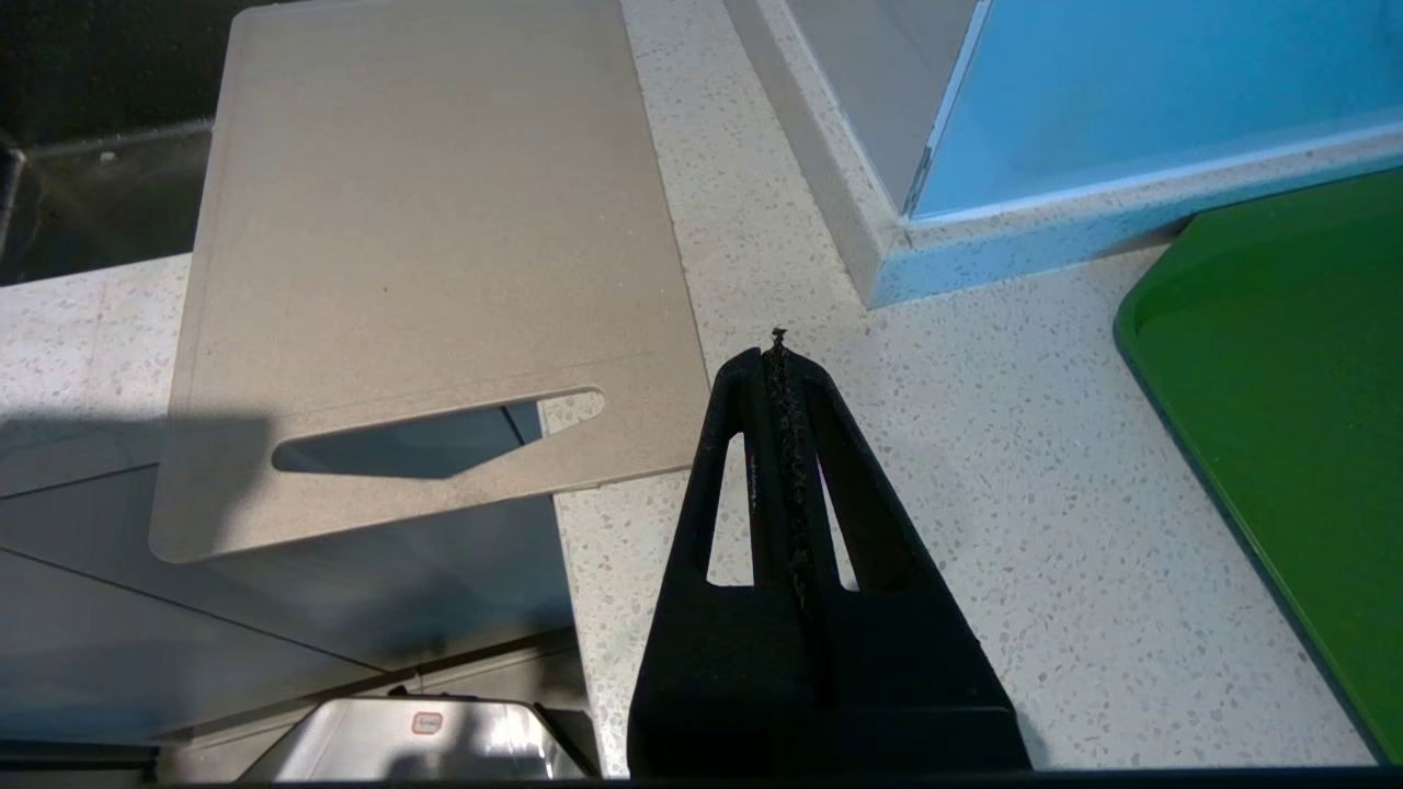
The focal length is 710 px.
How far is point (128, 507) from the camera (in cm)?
41.9
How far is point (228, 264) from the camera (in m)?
0.368
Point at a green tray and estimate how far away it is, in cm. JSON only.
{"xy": [1258, 319], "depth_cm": 35.6}
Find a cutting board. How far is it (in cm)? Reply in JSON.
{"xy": [435, 272], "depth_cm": 36.7}
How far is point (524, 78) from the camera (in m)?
0.437
